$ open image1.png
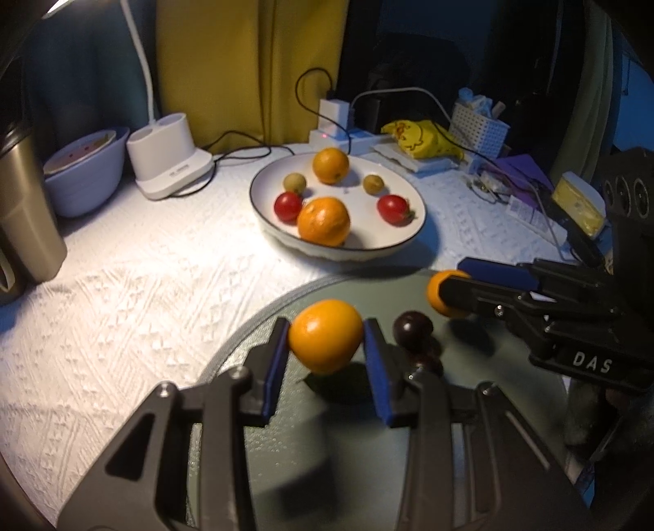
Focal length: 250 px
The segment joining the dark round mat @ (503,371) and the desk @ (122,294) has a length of 32 centimetres.
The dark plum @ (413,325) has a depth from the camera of 15 centimetres.
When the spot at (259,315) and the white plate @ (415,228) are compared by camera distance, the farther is the white plate @ (415,228).
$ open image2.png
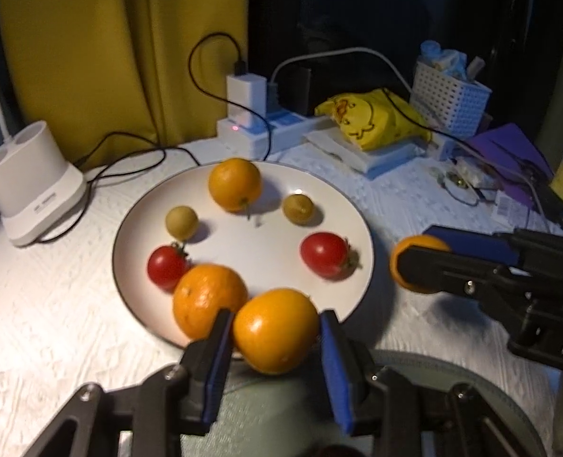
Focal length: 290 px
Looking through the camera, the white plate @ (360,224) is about 21 centimetres away.
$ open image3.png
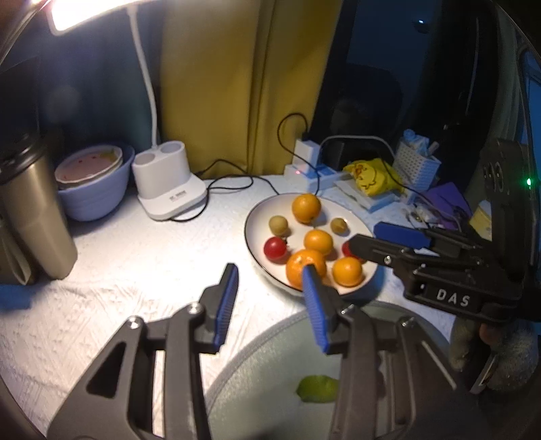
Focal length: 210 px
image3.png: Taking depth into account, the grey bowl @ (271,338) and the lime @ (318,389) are 7 centimetres apart.
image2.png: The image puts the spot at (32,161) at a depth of 20 centimetres.
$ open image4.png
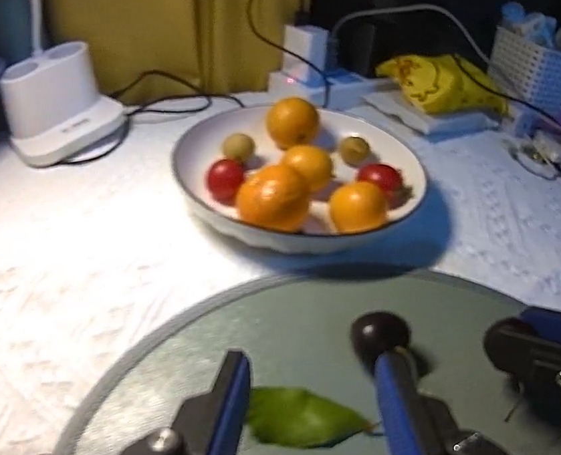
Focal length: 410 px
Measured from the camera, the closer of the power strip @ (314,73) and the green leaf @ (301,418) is the green leaf.
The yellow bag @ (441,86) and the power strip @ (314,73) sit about 13 centimetres from each other.
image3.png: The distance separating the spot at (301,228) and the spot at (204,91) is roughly 25 centimetres.
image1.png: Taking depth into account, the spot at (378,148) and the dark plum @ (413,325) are 33 centimetres apart.
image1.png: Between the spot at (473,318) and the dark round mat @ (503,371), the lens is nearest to the dark round mat @ (503,371).
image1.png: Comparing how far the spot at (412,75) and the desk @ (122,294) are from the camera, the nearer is the desk @ (122,294).
